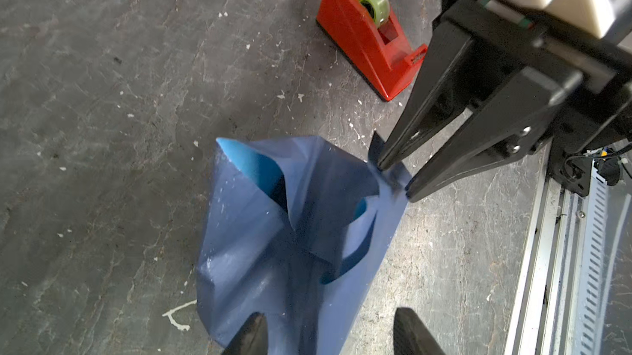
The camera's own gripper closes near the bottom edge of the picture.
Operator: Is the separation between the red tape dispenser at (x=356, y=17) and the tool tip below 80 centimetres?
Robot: Yes.
